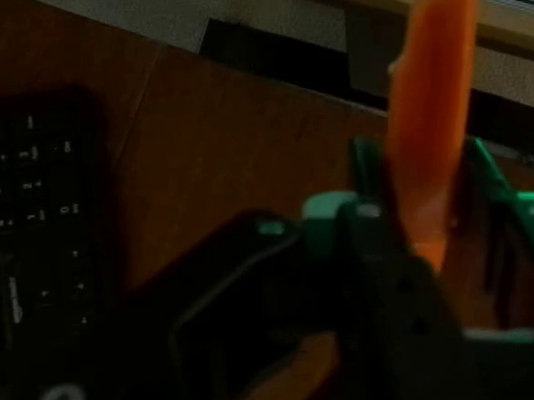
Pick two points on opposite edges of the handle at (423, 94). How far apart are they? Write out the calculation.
Real size: about 1.8 cm
Edges: (389, 90), (469, 100)
Size in the image = sqrt((469 - 389)^2 + (100 - 90)^2) = 81 px
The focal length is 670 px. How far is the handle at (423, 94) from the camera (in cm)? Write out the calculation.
Distance from the camera = focal length * real size / size in the image = 670 * 1.8 / 81 = 14.9 cm
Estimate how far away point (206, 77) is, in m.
0.423
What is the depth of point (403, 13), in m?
0.481
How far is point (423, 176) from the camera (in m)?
0.155
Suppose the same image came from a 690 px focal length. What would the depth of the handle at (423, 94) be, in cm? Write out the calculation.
Distance from the camera = focal length * real size / size in the image = 690 * 1.8 / 81 = 15.3 cm
